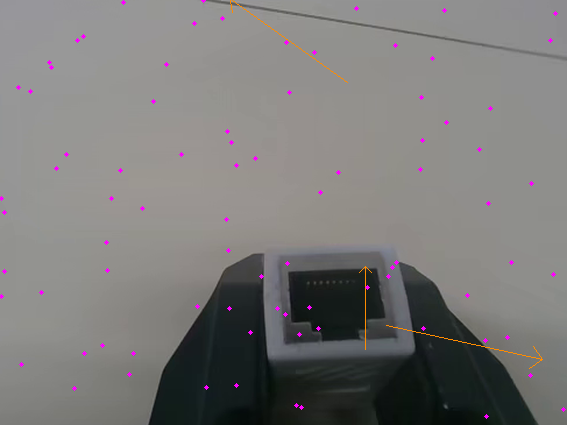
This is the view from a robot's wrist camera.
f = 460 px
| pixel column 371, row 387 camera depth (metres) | 0.07 |
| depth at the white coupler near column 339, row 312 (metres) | 0.07 |
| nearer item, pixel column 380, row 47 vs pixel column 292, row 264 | pixel column 292, row 264 |
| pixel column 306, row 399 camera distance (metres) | 0.08 |
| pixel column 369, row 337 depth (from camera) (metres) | 0.07 |
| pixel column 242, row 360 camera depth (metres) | 0.06 |
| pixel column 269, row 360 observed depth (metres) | 0.06 |
